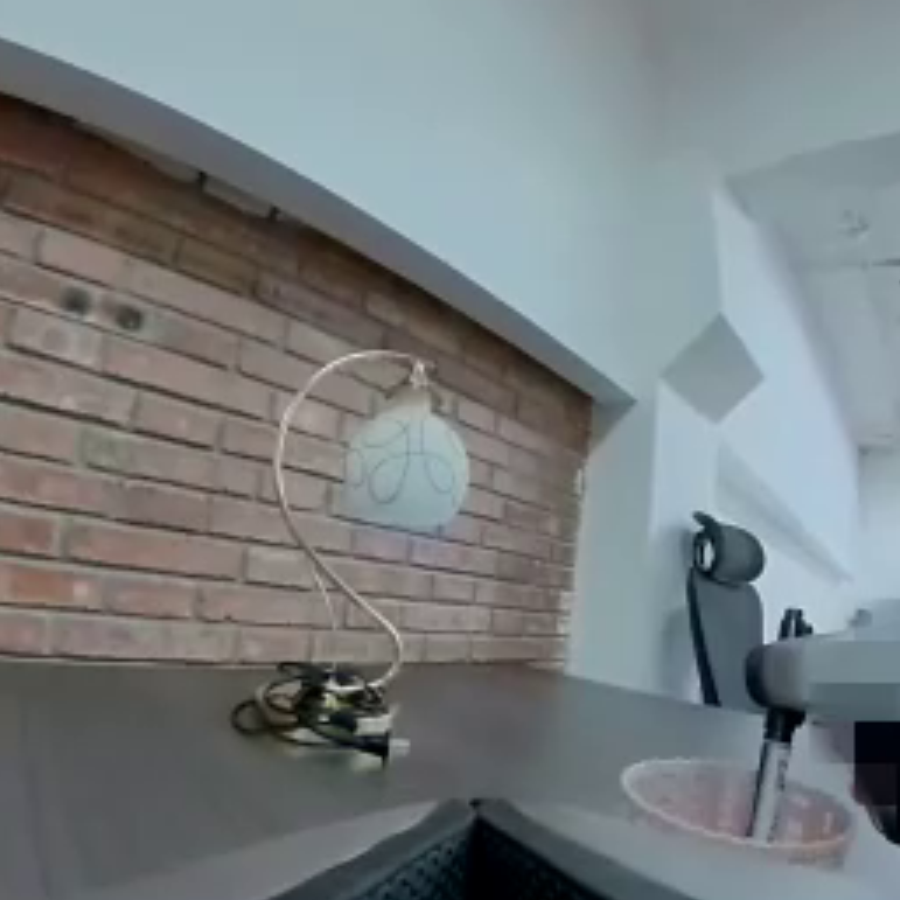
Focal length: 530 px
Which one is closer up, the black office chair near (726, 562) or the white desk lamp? Should be the white desk lamp.
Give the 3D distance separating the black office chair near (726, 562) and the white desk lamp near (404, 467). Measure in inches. It's about 38.7 inches.
